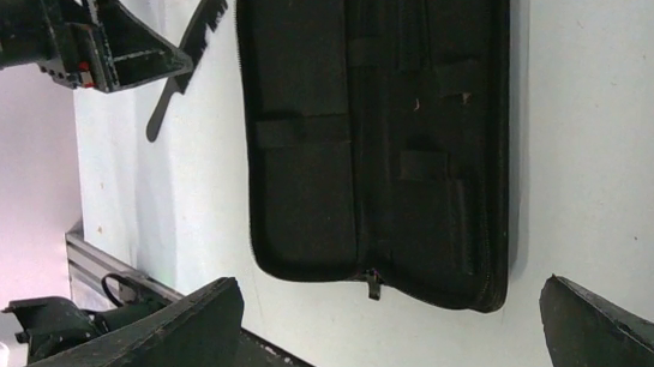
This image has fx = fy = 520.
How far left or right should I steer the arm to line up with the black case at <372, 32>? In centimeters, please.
left: 1.3
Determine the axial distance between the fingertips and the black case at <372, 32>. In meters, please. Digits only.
0.225
